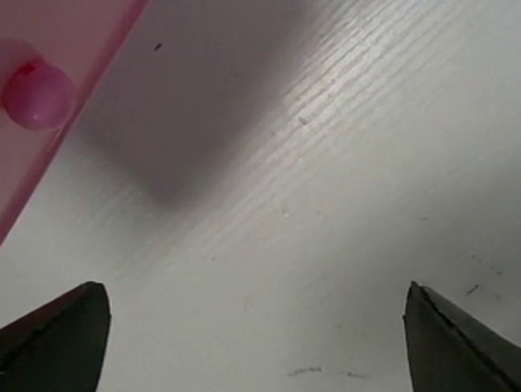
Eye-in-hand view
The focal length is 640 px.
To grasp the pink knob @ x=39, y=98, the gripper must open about 18 millimetres.
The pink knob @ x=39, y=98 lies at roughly 170 millimetres from the camera.
